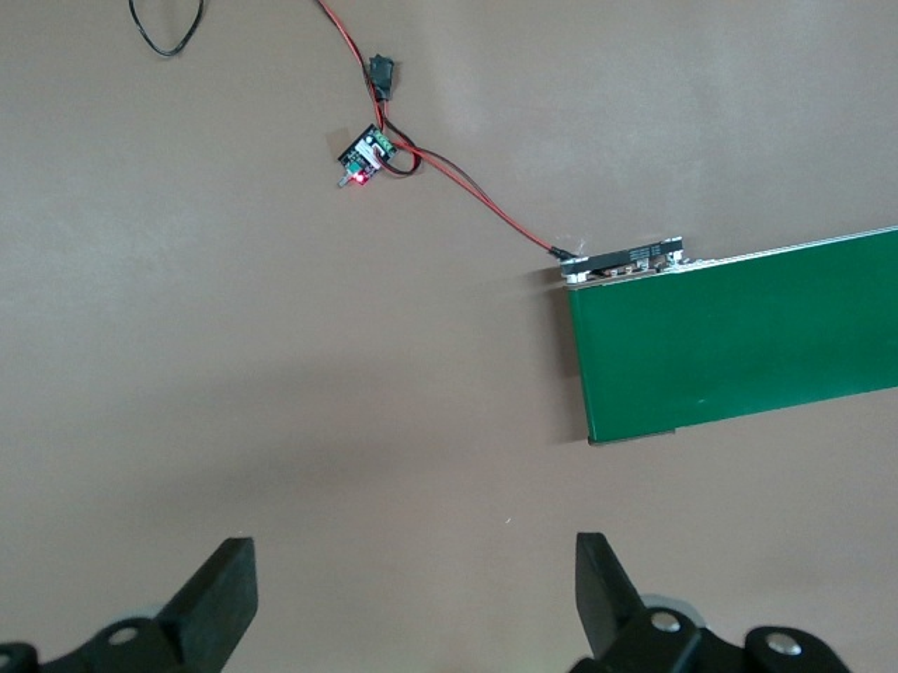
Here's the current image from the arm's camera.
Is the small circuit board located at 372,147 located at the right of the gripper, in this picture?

no

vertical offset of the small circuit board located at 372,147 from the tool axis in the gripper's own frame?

21.9 centimeters up

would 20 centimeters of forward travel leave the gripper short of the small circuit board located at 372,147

yes

